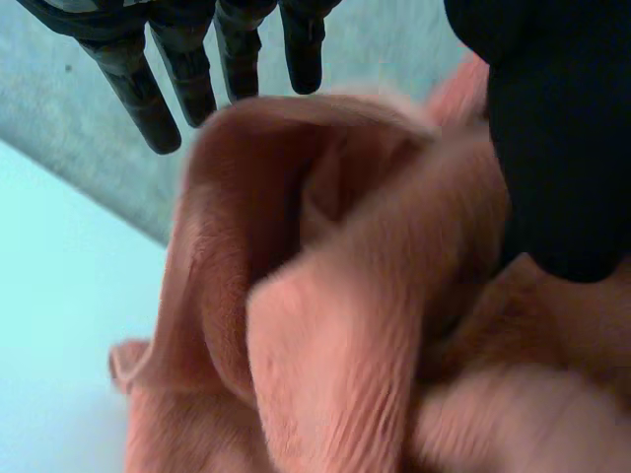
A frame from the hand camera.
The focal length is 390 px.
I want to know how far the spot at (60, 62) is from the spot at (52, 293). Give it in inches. Approximately 11.1in.
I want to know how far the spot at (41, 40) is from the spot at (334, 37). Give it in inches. Approximately 13.5in.
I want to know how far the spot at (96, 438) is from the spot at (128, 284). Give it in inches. Approximately 6.3in.
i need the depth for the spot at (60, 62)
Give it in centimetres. Estimated at 45.7cm.
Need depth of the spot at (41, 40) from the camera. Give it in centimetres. Looks like 45.1cm.
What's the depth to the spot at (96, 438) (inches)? About 12.8in.
